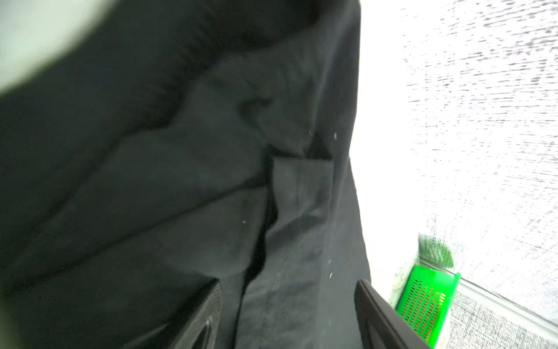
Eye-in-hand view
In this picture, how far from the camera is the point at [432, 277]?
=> around 516 millimeters
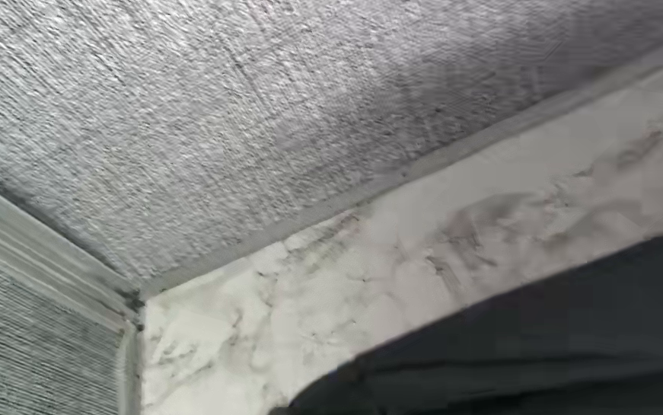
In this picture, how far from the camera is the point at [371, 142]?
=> around 556 millimeters
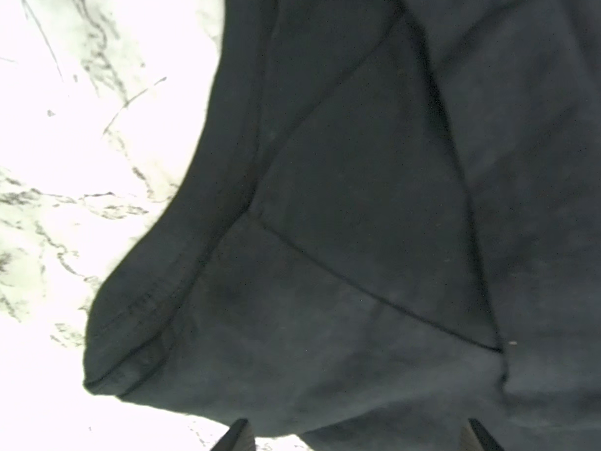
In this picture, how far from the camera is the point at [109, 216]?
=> around 158 millimeters
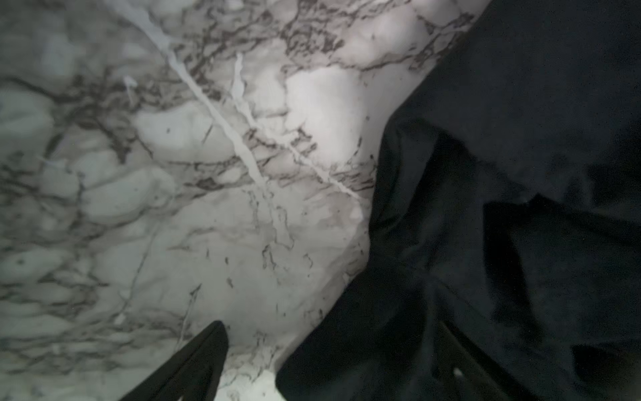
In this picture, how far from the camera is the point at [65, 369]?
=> around 93 millimeters
